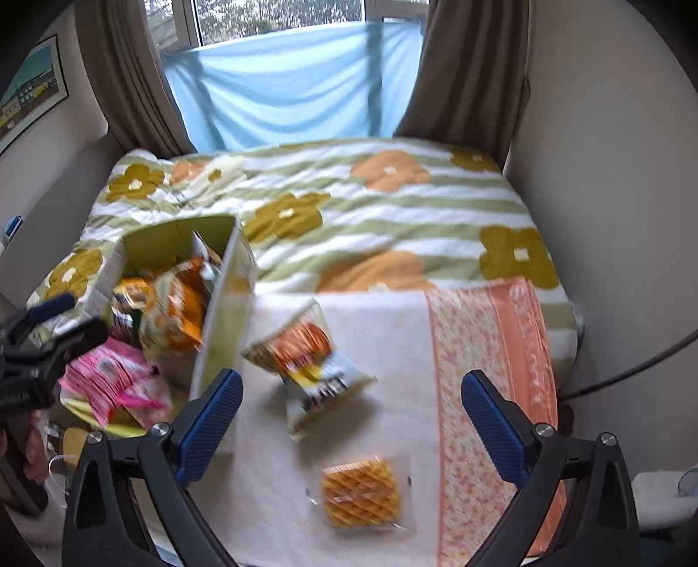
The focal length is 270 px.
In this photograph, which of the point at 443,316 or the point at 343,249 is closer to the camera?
the point at 443,316

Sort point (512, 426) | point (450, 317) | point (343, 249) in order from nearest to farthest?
point (512, 426), point (450, 317), point (343, 249)

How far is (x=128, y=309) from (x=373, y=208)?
697 mm

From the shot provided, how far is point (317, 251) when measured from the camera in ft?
2.226

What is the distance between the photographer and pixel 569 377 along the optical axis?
53.0cm

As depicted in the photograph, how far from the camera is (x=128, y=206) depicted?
31.22 inches

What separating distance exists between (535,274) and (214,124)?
1669 millimetres

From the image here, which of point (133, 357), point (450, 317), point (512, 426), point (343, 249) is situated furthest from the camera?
point (343, 249)

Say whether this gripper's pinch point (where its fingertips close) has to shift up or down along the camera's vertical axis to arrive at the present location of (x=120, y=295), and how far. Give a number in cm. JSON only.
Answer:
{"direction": "up", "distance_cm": 4.0}

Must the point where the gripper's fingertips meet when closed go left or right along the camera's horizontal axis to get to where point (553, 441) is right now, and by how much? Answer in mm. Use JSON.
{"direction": "right", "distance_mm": 63}

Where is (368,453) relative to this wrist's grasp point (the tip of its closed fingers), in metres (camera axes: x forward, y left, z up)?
(0.152, -0.022, -0.149)

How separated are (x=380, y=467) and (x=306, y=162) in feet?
3.378

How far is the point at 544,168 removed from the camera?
76.5cm

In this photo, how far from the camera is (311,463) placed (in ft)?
0.903

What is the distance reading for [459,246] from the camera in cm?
68.2

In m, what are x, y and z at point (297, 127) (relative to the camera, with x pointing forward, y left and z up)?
(1.226, 0.281, 0.925)

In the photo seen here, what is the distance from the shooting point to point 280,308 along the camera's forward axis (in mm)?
400

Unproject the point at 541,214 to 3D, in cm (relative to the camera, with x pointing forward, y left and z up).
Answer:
(84.6, -77.9, 33.8)

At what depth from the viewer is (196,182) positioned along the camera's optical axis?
0.930m

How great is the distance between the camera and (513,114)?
82.1 cm

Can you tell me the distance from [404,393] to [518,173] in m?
1.184

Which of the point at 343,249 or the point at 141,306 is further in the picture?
the point at 343,249

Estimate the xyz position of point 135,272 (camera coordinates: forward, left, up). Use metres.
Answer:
(0.376, 0.393, 0.047)

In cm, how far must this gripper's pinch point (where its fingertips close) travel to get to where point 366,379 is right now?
18.2

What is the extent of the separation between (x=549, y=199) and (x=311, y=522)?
3.871 feet

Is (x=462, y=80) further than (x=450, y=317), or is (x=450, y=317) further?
(x=462, y=80)

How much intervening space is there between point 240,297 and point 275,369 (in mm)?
122
